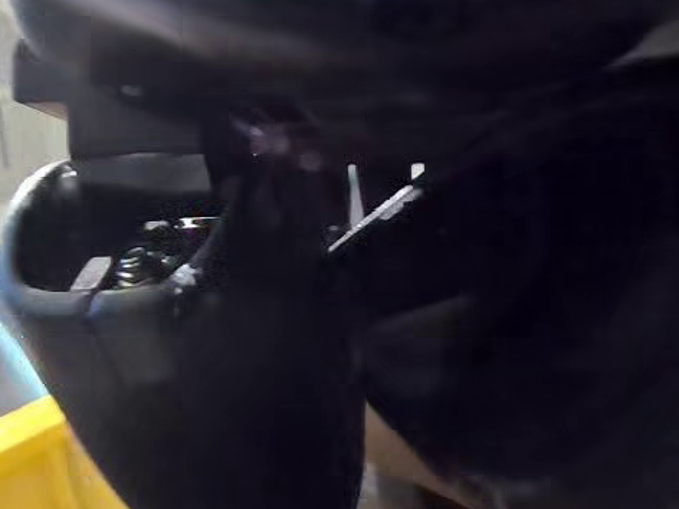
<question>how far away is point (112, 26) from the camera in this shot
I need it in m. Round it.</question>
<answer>About 0.05 m</answer>
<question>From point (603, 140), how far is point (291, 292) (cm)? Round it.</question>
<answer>About 5 cm</answer>
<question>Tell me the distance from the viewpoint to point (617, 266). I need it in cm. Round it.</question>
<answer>About 7 cm</answer>
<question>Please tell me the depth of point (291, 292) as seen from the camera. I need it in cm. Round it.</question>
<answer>About 6 cm</answer>
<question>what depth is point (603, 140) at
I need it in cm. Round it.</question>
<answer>About 7 cm</answer>
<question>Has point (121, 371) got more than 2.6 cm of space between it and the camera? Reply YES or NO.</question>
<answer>YES</answer>
